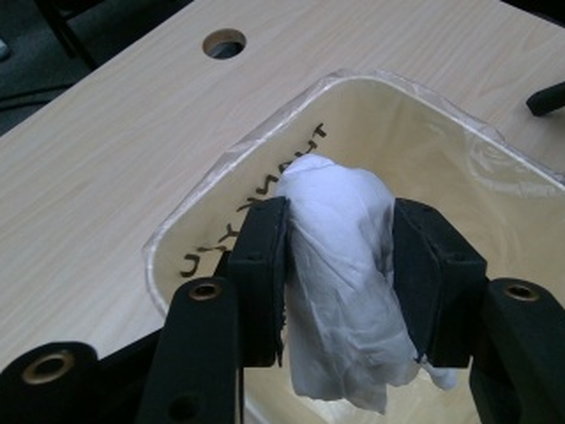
Seen from the camera, the crumpled white tissue near x=336, y=283 lies at a depth of 9 centimeters.
The 3D distance between the open tub near x=551, y=189 and the crumpled white tissue near x=336, y=283 comes to 13 centimeters.
The open tub near x=551, y=189 and point x=97, y=45 differ in depth, and the closer of them is the open tub near x=551, y=189.
Straight-line distance, point x=406, y=121 to point x=546, y=145: 22 centimeters.
In this image, the depth of point x=43, y=124 is roughly 41 centimeters.
Of point x=136, y=253 and point x=479, y=380, the more remote from the camera is point x=136, y=253.
The camera's distance to point x=546, y=145 comes out to 33 centimeters.
